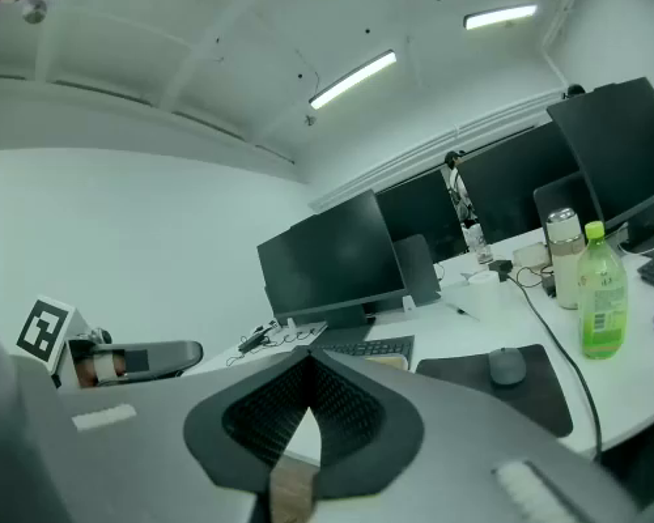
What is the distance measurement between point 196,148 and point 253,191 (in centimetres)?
88.4

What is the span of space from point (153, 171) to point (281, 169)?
210.8 cm

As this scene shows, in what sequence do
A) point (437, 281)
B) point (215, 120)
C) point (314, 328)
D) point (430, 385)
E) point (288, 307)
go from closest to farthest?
point (430, 385) → point (437, 281) → point (288, 307) → point (314, 328) → point (215, 120)

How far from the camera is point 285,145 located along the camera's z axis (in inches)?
126.45

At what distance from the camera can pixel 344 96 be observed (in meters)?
2.575

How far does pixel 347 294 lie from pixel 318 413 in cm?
52.0

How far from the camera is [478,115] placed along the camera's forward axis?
1.955m

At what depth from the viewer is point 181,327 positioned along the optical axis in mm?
1258

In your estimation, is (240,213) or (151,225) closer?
(151,225)

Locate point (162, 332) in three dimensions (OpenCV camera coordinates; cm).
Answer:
(-118.4, 52.9, 113.6)

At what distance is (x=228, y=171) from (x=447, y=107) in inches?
125.35

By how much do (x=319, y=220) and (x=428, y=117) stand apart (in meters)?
3.032

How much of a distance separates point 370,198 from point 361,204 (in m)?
0.033

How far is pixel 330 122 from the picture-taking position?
2.993m

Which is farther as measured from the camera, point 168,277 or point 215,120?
point 215,120

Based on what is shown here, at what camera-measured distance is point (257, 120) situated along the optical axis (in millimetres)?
2526

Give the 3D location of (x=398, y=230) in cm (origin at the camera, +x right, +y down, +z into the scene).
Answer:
(29.2, -12.5, 78.1)

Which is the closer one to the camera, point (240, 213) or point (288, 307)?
point (288, 307)

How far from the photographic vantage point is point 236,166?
2313 mm

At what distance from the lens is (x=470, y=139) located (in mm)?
2129

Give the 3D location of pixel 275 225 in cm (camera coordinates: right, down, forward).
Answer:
(-67.8, -47.4, 252.1)

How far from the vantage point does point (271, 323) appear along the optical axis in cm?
106.1

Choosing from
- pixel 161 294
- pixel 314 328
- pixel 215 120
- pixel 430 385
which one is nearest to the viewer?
pixel 430 385
